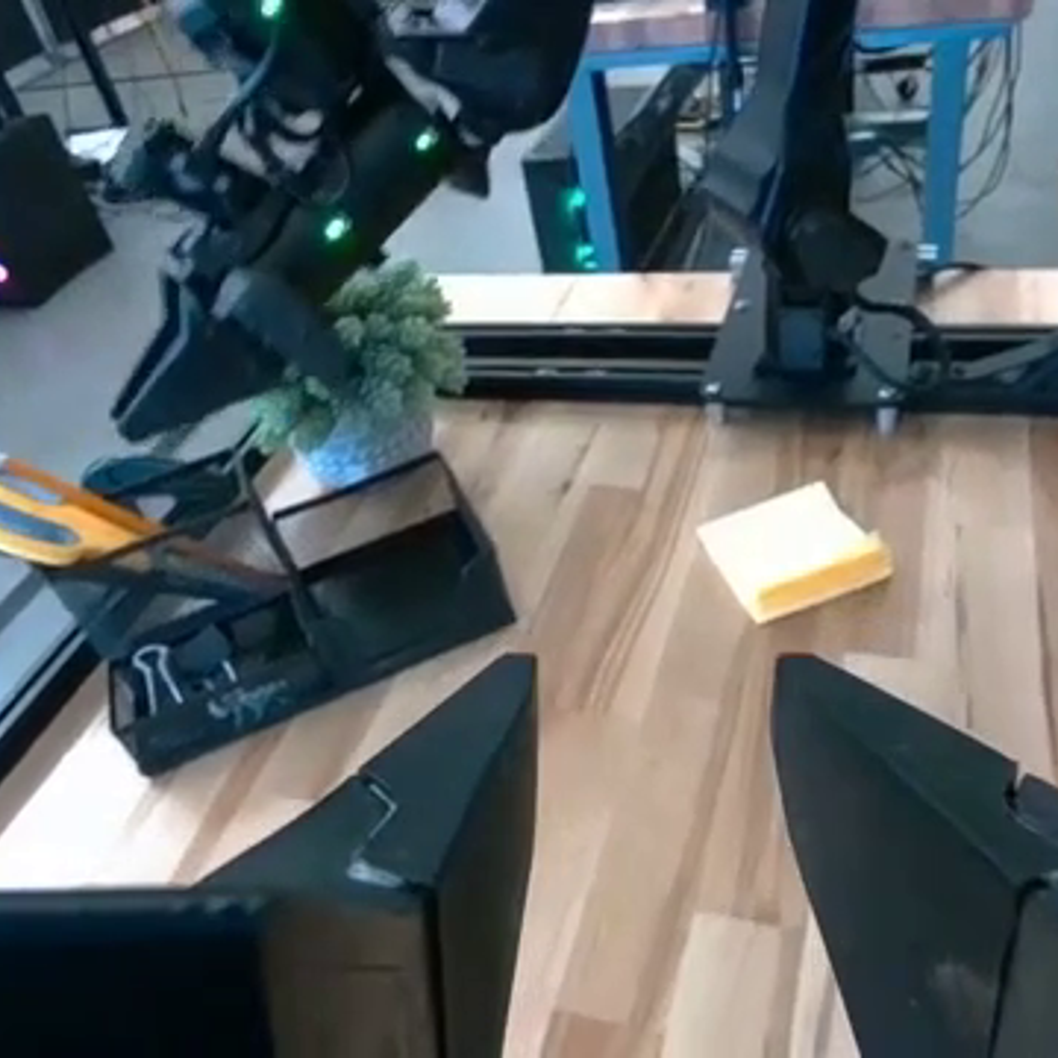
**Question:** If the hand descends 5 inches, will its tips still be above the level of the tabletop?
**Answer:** Yes.

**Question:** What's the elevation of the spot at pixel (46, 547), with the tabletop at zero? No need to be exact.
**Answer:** 5 inches.

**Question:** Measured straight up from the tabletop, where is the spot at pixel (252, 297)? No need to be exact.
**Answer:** 8 inches.

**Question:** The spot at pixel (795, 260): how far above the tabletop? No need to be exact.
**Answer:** 4 inches.

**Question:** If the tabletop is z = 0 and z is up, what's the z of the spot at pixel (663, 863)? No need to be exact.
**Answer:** 0 inches.

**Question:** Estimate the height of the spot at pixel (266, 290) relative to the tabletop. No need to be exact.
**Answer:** 8 inches.

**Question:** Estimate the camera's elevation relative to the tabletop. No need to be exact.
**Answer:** 15 inches.

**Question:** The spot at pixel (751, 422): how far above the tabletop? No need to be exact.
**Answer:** 0 inches.

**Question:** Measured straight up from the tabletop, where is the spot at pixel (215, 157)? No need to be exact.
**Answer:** 10 inches.

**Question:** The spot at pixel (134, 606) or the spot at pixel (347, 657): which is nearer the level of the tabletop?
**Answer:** The spot at pixel (347, 657).

